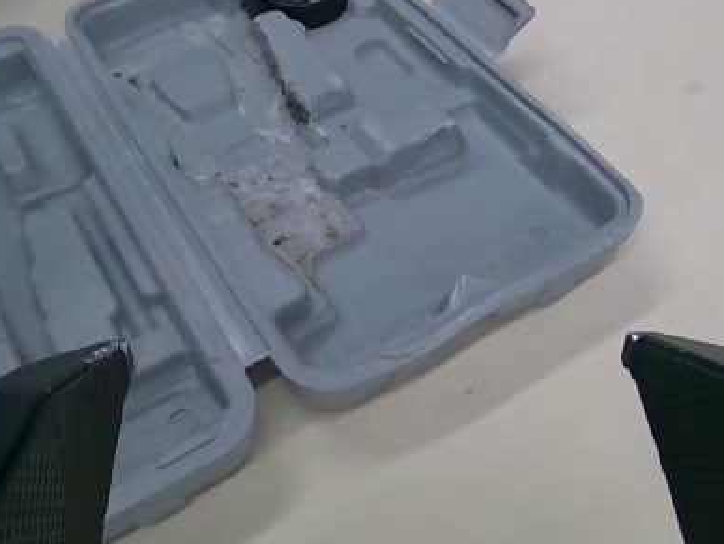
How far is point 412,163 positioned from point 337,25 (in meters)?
0.080

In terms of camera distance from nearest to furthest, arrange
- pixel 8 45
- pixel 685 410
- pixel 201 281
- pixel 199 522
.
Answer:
pixel 685 410 → pixel 199 522 → pixel 201 281 → pixel 8 45

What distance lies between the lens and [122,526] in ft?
0.578

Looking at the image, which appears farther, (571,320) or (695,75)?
(695,75)

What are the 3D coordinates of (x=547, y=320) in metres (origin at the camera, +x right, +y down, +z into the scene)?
(0.053, 0.014, 0.219)

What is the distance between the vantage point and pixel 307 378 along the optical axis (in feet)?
0.642

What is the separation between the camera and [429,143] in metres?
0.252

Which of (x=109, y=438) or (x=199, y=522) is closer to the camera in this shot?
(x=109, y=438)

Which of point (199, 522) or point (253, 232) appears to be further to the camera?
point (253, 232)

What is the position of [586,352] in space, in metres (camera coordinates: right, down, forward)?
(0.063, 0.022, 0.212)

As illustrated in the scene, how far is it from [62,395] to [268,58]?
0.742 ft

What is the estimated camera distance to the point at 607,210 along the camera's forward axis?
0.228m

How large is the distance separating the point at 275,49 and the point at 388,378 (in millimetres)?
144

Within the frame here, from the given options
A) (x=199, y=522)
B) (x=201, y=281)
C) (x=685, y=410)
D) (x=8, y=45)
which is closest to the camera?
(x=685, y=410)

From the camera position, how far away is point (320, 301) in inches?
8.56

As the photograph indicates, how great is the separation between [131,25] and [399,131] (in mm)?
125

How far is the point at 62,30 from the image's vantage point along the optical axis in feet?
1.017

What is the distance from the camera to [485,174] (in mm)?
248

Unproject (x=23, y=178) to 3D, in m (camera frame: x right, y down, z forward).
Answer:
(-0.116, -0.032, 0.247)

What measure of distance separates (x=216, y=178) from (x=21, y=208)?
0.216 ft

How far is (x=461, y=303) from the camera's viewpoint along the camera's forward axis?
0.209 meters

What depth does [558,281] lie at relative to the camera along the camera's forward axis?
21.5 cm

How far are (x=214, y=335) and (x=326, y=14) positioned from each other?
0.504ft
